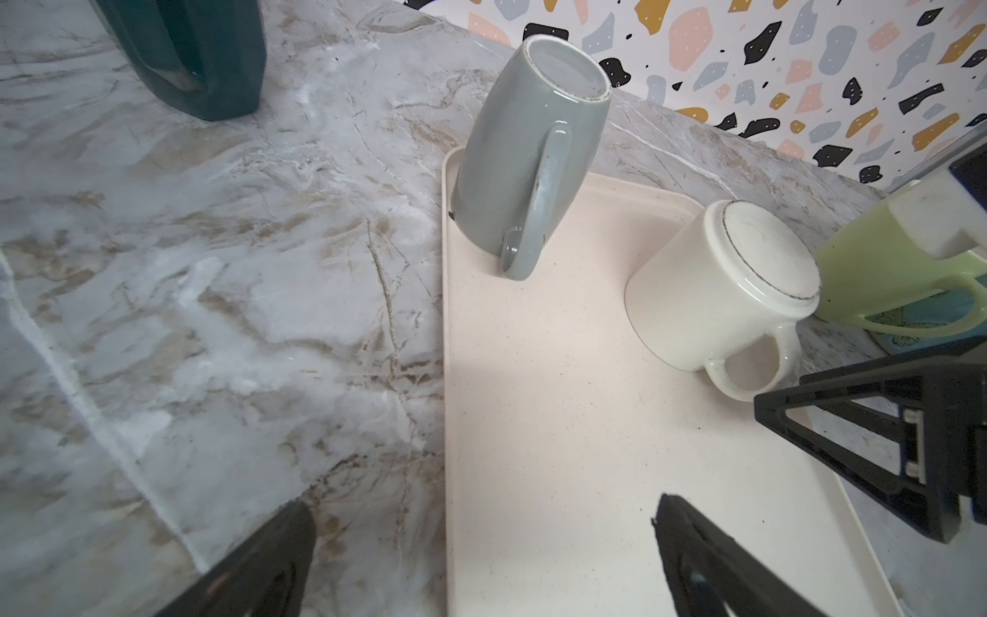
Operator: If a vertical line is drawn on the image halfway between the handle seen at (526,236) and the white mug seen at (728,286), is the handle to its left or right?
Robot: left
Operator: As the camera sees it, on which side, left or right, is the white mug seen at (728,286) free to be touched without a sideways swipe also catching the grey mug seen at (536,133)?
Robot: right
